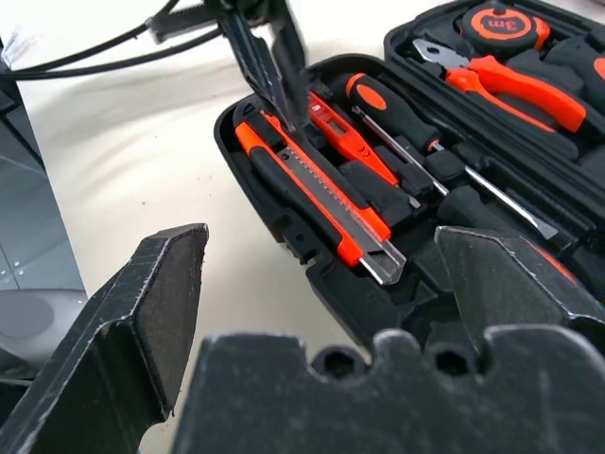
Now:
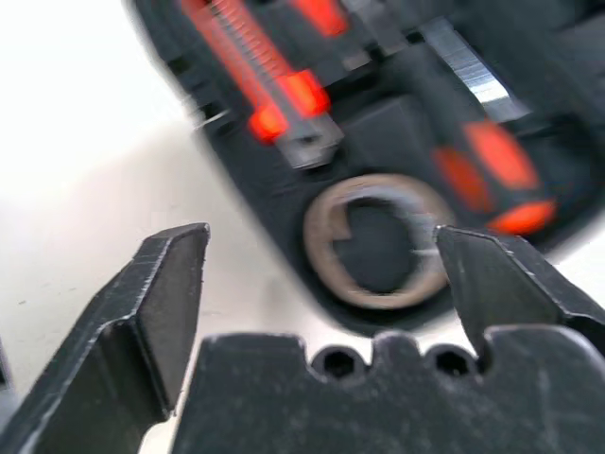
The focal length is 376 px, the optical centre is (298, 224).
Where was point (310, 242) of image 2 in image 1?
hidden
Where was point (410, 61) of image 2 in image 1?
[458, 199]
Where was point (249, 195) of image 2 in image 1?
[351, 320]
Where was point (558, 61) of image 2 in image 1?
[577, 186]
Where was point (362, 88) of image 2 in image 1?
[422, 222]
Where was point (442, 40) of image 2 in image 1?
[479, 179]
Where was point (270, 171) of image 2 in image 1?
[364, 298]
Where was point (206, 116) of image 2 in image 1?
[306, 259]
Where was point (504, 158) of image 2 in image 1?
hidden
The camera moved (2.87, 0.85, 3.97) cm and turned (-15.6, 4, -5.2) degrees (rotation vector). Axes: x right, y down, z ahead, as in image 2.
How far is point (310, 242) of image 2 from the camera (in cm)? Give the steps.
Same point in image 1: hidden, so can't triangulate
Depth ≈ 13.8 cm
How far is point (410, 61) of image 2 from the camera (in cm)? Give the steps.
Same point in image 1: (458, 199)
Lens distortion: small
With the camera's turn undone = (458, 199) rotated by (15.6, -4, 5.2) degrees = (441, 108)
Disparity in y = 108 − 61 = 47 px
Pixels from centre = 108 − 224 = -116 px
Depth = (focal length × move down − pixels from centre × move ahead) ÷ disparity = (376 × 0.85 − (-116) × 3.97) ÷ 47 = (319.6 − (-460.52)) ÷ 47 = 780.12 ÷ 47 = 16.6 cm
